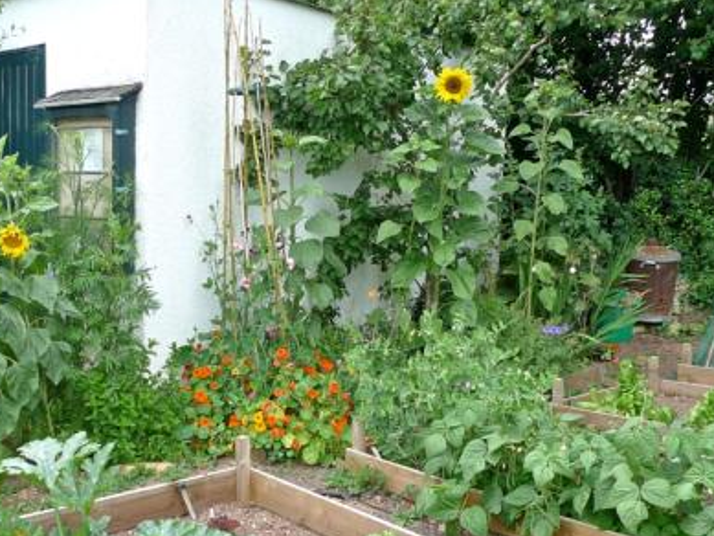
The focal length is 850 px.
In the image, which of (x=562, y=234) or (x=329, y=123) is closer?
(x=329, y=123)

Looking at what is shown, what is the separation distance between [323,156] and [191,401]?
1.78 meters

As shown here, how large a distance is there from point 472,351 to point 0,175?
2224mm

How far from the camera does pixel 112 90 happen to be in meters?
4.88

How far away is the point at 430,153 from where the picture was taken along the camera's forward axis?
208 inches

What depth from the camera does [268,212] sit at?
4.96 meters

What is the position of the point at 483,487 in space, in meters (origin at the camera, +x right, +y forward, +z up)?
(0.48, 3.24, -0.83)

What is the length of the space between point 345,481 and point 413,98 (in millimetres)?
2851

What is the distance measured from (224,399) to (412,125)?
2.28 m

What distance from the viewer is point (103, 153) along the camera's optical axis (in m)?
5.01

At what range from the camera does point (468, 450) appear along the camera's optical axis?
121 inches

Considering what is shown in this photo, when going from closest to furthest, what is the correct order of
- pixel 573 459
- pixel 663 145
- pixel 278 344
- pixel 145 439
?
pixel 573 459 → pixel 145 439 → pixel 278 344 → pixel 663 145

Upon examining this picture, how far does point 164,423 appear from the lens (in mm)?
4130

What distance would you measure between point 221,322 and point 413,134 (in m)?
1.65

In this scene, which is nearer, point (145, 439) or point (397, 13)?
point (145, 439)

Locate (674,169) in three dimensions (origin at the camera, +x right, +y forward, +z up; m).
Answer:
(3.31, 9.26, 1.02)

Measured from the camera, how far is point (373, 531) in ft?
10.2

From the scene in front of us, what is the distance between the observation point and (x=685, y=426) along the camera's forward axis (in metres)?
3.79

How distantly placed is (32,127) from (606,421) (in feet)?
12.9

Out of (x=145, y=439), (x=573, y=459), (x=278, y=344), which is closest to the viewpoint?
(x=573, y=459)

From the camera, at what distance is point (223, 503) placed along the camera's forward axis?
11.6 feet

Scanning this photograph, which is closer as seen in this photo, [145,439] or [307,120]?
[145,439]

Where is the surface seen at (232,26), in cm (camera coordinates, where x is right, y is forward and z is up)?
(-76, 514, 144)
